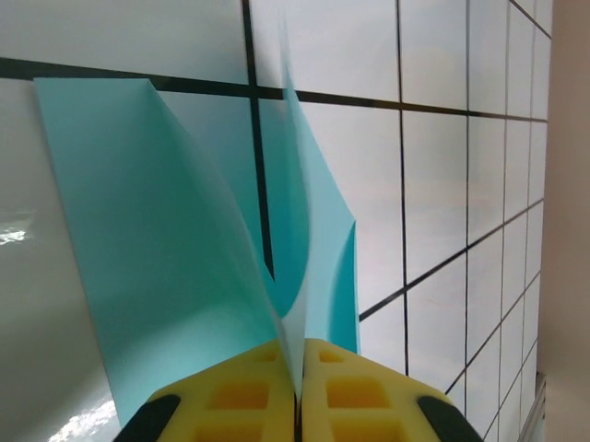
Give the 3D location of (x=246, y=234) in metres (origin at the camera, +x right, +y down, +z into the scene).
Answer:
(-0.015, 0.004, 0.118)

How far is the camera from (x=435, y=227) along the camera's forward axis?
9.10 inches

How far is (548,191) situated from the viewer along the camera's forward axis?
530 mm

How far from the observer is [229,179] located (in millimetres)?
114

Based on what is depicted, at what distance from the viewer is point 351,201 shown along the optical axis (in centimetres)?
16.3

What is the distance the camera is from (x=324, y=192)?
14.8 centimetres

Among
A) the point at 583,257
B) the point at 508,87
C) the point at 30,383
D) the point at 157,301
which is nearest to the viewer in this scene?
the point at 30,383

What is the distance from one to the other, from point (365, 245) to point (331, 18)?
9.8 centimetres

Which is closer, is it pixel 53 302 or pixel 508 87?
pixel 53 302

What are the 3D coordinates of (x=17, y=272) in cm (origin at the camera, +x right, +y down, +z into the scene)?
(-5.8, 1.0, 7.7)

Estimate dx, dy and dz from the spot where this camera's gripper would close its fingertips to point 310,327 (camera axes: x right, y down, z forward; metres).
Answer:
(0.005, 0.008, 0.055)

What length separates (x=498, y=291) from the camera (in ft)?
1.147

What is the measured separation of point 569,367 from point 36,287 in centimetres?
71.5

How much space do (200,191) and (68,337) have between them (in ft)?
0.163

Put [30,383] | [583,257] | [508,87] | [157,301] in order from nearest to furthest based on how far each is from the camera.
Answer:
1. [30,383]
2. [157,301]
3. [508,87]
4. [583,257]

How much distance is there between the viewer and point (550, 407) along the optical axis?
58.9 cm

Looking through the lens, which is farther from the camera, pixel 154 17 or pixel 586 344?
pixel 586 344

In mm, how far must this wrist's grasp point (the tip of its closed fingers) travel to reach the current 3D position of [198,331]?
35

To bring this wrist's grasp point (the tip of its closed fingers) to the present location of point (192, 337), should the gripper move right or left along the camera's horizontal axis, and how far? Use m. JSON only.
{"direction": "left", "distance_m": 0.032}

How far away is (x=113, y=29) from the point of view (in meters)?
0.087

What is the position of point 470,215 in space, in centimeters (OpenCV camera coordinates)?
(13.5, -0.6, 27.7)

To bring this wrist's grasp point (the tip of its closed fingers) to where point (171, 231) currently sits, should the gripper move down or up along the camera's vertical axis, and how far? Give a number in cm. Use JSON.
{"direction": "up", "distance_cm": 3.2}

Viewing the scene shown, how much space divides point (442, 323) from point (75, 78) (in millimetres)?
248

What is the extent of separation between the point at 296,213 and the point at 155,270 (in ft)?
0.188

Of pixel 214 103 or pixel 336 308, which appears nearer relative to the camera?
pixel 214 103

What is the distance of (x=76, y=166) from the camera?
8.3 centimetres

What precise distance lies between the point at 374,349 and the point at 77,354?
14.1 centimetres
